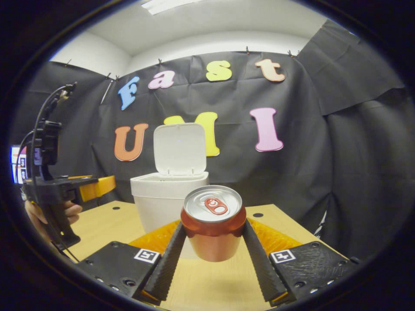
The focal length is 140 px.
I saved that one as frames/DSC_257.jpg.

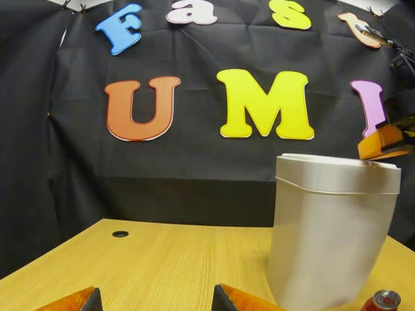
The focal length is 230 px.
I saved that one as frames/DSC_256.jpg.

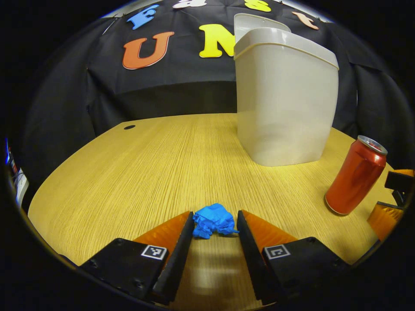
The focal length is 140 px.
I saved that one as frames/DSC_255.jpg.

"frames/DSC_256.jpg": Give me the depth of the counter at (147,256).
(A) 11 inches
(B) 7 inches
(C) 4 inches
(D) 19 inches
(D)
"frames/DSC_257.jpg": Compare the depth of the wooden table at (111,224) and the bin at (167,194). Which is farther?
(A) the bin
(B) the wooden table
(B)
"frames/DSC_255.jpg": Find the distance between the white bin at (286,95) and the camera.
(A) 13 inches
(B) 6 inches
(B)
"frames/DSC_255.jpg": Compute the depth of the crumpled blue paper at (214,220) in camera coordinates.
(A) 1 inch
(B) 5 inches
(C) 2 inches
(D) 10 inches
(B)
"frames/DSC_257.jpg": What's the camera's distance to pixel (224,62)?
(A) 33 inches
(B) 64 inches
(A)
